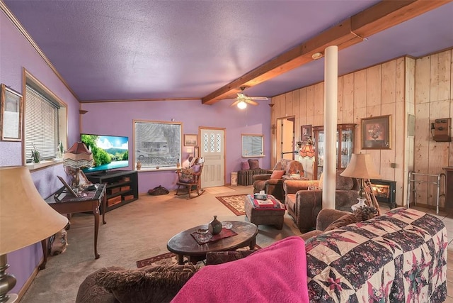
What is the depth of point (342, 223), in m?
1.484
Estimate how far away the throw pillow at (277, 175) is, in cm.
498.8
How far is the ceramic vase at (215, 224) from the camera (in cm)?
217.0
